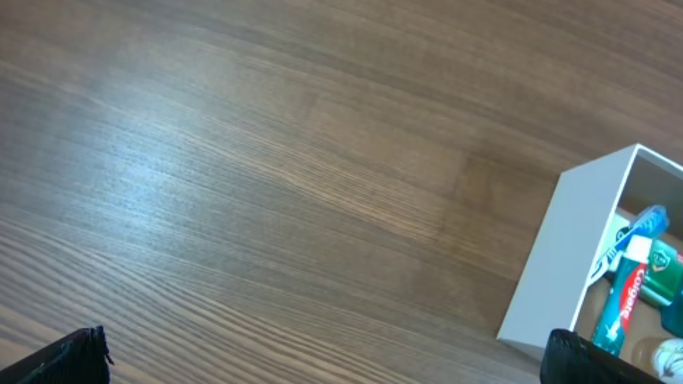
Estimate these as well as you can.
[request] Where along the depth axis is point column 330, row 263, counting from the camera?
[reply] 42.4 cm.
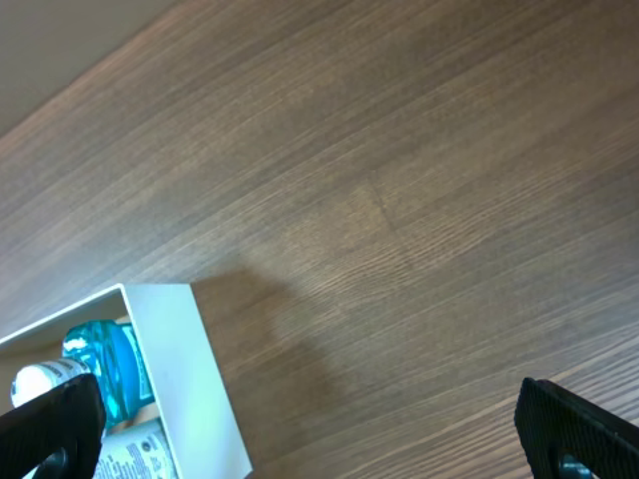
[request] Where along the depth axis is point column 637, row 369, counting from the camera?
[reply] 33.1 cm.
